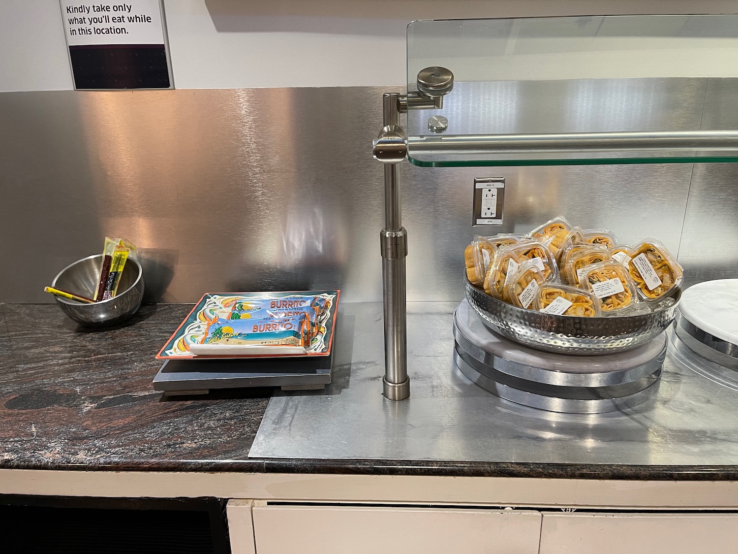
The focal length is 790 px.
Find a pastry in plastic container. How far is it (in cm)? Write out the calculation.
Pixel: (654, 270)
Edge pixels: (641, 242), (665, 295)
Size in the image = √((665 − 641)² + (295 − 242)²) = 58 px
Real size ≈ 10.9 cm
Distance = focal length × real size ÷ size in the image = 790 × 10.9 ÷ 58 = 148.5 cm
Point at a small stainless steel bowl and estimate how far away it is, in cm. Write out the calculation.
Pixel: (88, 286)
Edge pixels: (51, 285), (142, 295)
Size in the image = √((142 − 51)² + (295 − 285)²) = 92 px
Real size ≈ 21.0 cm
Distance = focal length × real size ÷ size in the image = 790 × 21.0 ÷ 92 = 180.3 cm
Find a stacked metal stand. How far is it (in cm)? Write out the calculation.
Pixel: (556, 371)
Edge pixels: (454, 353), (658, 387)
Size in the image = √((658 − 454)² + (387 − 353)²) = 207 px
Real size ≈ 38.3 cm
Distance = focal length × real size ÷ size in the image = 790 × 38.3 ÷ 207 = 146.2 cm
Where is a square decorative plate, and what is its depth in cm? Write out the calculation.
Pixel: (255, 311)
Edge pixels: (174, 332), (335, 311)
Size in the image = √((335 − 174)² + (332 − 311)²) = 162 px
Real size ≈ 35.1 cm
Distance = focal length × real size ÷ size in the image = 790 × 35.1 ÷ 162 = 171.2 cm
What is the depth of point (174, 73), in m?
1.724
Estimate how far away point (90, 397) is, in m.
1.521
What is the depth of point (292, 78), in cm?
170.8
